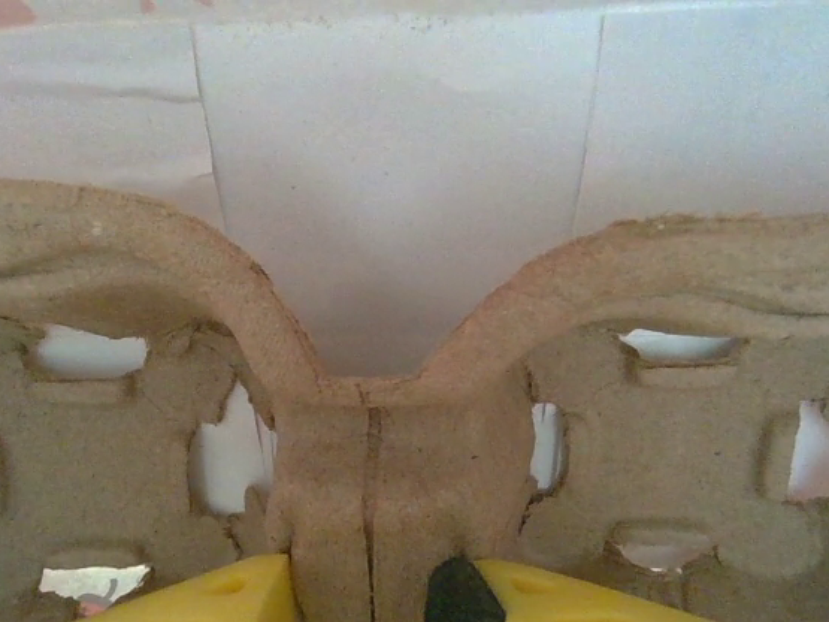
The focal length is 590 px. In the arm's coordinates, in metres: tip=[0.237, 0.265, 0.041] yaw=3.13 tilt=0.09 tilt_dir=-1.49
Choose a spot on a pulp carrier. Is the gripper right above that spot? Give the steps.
Pulp carrier: pixel (348, 509)
Going straight down, the gripper lands at: (380, 582)
Error right in the picture ≈ -0.004 m
Error up in the picture ≈ 0.016 m
Picture right, in the arm's axes = (cos(yaw), sin(yaw)) = (cos(3.13), sin(3.13)) = (-1.000, 0.012)
Picture up, in the arm's axes = (-sin(yaw), cos(yaw)) = (-0.012, -1.000)
Move = error right × picture right + error up × picture up = -0.004 × (-1.000, 0.012) + 0.016 × (-0.012, -1.000) = (0.004, -0.016) m
New position = tip + move = (0.237, 0.265) + (0.004, -0.016) = (0.241, 0.249) m
Length of the move = √(0.004² + (-0.016)²) = 0.016 m
Lined up (within 0.02 m)? 0.016 < 0.02, so yes
